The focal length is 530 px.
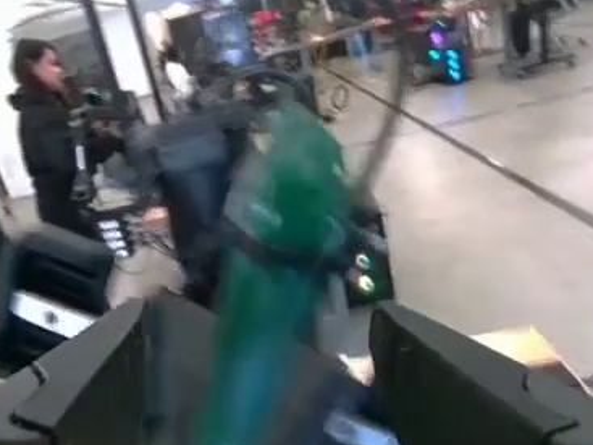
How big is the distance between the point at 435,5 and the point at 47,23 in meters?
3.94

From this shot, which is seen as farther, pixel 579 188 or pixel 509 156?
pixel 509 156

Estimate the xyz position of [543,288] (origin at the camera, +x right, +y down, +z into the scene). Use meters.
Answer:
(1.128, 0.310, 2.618)

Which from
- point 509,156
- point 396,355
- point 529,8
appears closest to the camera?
point 396,355

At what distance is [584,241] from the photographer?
2918mm

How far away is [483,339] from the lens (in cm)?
95.5

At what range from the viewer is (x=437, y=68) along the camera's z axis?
6208mm

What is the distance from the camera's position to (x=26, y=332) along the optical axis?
0.18 meters

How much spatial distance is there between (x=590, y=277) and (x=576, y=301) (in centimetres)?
21.3

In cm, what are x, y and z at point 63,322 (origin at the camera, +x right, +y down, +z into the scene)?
(-8.9, 3.8, 18.9)

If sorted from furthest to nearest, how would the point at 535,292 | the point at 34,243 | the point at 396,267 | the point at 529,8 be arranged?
the point at 529,8 > the point at 396,267 > the point at 535,292 > the point at 34,243

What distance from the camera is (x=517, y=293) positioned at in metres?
2.61

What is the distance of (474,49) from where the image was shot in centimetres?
606.6

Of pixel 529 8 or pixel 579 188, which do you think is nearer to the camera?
pixel 579 188

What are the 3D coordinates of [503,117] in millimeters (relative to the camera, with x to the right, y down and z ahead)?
(1795, -926, 4978)

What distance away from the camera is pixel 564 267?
2.74 metres

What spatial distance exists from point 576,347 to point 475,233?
1.08 metres

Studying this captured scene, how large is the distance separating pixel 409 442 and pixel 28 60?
8.827 feet

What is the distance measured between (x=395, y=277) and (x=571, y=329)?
0.86 m

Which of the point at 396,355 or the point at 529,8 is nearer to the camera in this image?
the point at 396,355

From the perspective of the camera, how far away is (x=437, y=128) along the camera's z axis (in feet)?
16.70

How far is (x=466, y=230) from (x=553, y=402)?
332.6cm

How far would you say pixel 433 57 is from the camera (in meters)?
6.16
